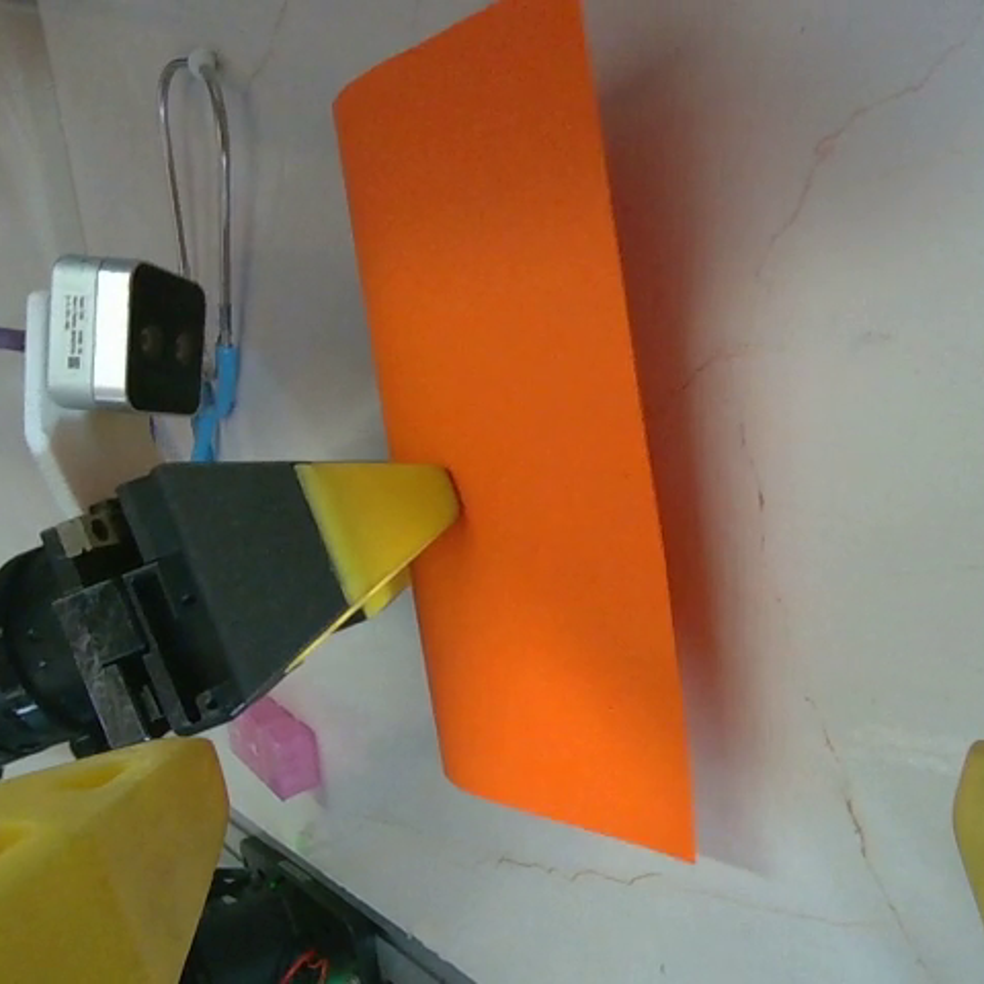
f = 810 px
**Tell me how far the end effector's fingertips are from the small pink rectangular block.
[A] 638 mm
[B] 393 mm**
[B]

**what sideways move puts the gripper in line with the orange sheet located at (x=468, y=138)?
[A] left by 29 mm
[B] right by 29 mm**
[A]

**From the hand camera, give the orange sheet's vertical offset from the gripper centerline.
[A] down by 62 mm
[B] up by 62 mm**
[B]

**how much further does the gripper need to advance to be level with the orange sheet
[A] 70 mm
[B] 514 mm
[C] 135 mm
[D] 264 mm**
[C]

